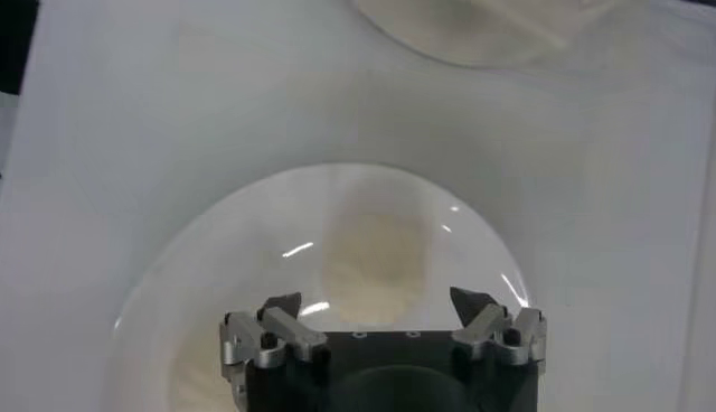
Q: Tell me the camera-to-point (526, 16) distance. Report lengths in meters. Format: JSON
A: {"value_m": 0.319}
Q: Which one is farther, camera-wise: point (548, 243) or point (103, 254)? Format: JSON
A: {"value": "point (548, 243)"}
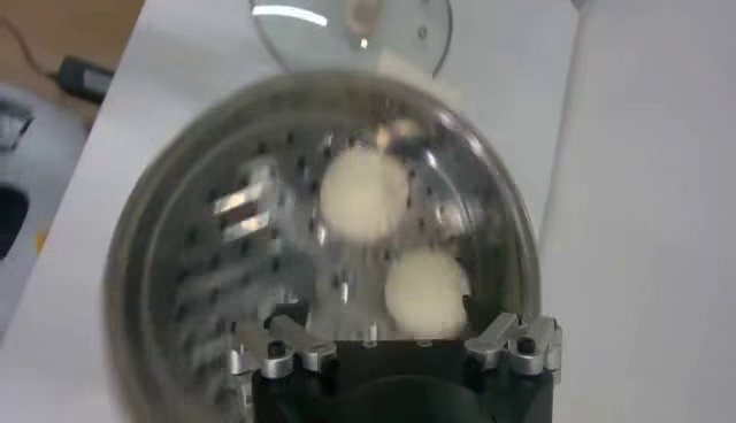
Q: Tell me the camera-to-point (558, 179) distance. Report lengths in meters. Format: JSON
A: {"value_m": 0.587}
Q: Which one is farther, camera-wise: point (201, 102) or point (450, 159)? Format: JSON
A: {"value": "point (201, 102)"}
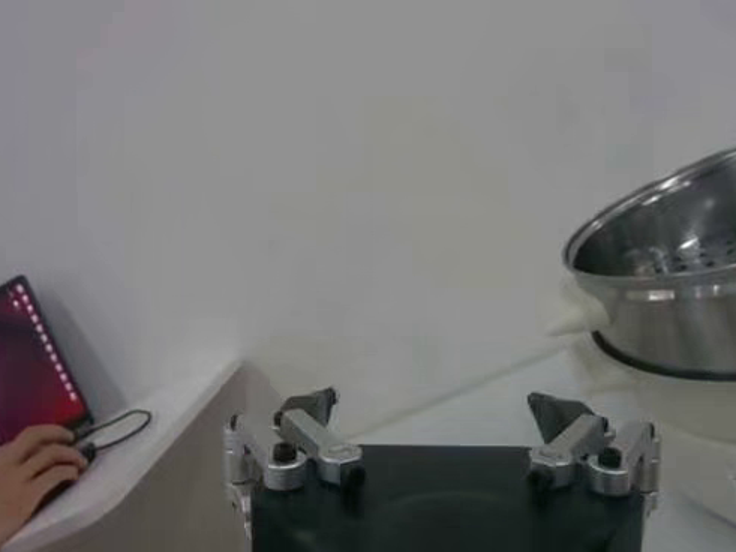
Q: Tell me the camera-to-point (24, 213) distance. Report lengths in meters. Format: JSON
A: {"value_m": 0.778}
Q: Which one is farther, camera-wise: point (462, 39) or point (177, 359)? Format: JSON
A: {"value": "point (177, 359)"}
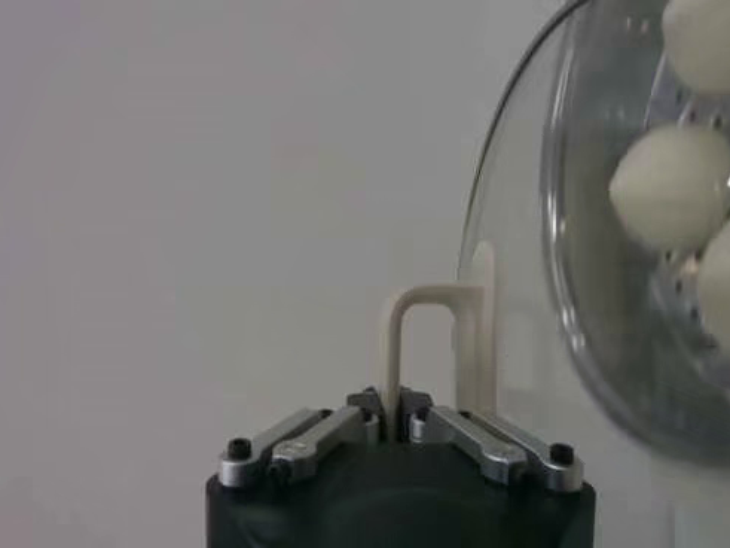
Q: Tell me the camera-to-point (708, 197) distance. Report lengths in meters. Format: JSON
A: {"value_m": 0.257}
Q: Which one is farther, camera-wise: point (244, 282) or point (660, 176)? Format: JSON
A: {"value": "point (244, 282)"}
